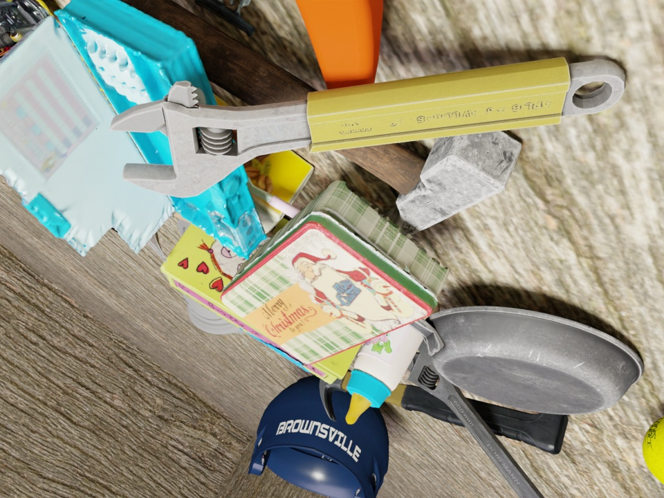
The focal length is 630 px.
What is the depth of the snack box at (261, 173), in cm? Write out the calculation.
Edge pixels: (100, 35), (287, 214)
True size across the line of sight ≈ 23.8 cm
Size in the image = sqrt((287 - 100)^2 + (214 - 35)^2) = 259 px
Depth = focal length * true size / size in the image = 630 * 23.8 / 259 = 57.9 cm
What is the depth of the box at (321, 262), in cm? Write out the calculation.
Edge pixels: (300, 211), (428, 317)
True size across the line of sight ≈ 13.6 cm
Size in the image = sqrt((428 - 300)^2 + (317 - 211)^2) = 166 px
Depth = focal length * true size / size in the image = 630 * 13.6 / 166 = 51.6 cm
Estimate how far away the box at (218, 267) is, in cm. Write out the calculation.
Edge pixels: (173, 247), (348, 368)
True size across the line of sight ≈ 23.0 cm
Size in the image = sqrt((348 - 173)^2 + (368 - 247)^2) = 213 px
Depth = focal length * true size / size in the image = 630 * 23.0 / 213 = 68.0 cm
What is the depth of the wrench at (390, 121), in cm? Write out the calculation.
Edge pixels: (124, 166), (621, 69)
True size across the line of sight ≈ 27.1 cm
Size in the image = sqrt((621 - 124)^2 + (166 - 69)^2) = 506 px
Depth = focal length * true size / size in the image = 630 * 27.1 / 506 = 33.7 cm
